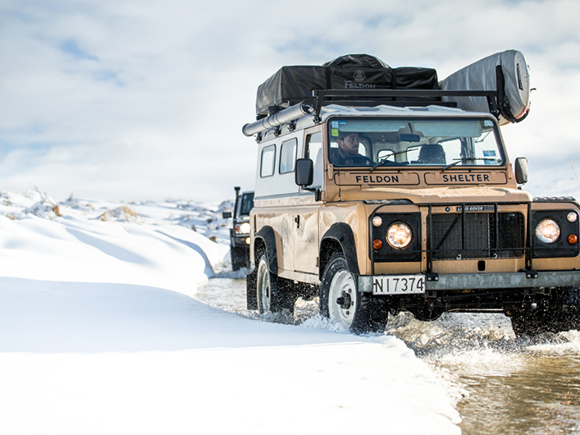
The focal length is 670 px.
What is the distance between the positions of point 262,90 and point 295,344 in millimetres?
4606

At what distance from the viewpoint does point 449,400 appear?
14.0ft

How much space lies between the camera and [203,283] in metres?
15.1

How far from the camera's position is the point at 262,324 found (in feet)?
22.8

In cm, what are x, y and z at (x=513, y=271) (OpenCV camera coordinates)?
(200, 48, 605)

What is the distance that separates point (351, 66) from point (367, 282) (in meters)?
3.92

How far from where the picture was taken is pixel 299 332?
6111mm

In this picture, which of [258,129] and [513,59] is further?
[258,129]

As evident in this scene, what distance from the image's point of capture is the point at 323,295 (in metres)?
6.66

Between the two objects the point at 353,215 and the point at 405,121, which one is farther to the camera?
the point at 405,121

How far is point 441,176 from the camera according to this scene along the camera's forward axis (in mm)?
6860

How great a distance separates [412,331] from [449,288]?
1.72 metres

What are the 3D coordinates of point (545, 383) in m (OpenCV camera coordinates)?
(1.86, 1.21, 4.94)

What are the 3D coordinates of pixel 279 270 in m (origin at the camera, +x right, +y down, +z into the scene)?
(-0.14, 0.67, 8.53)

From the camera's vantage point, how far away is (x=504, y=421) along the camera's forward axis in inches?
158

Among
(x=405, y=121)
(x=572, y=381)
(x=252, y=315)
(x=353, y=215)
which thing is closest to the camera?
(x=572, y=381)

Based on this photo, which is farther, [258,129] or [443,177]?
[258,129]

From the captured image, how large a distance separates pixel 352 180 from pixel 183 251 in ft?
38.7

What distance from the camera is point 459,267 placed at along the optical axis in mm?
5977

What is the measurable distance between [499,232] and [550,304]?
949mm

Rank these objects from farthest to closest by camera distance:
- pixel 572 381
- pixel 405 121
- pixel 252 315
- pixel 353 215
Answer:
pixel 252 315 → pixel 405 121 → pixel 353 215 → pixel 572 381

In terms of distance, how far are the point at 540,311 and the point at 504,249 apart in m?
0.91

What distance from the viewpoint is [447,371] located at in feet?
17.2
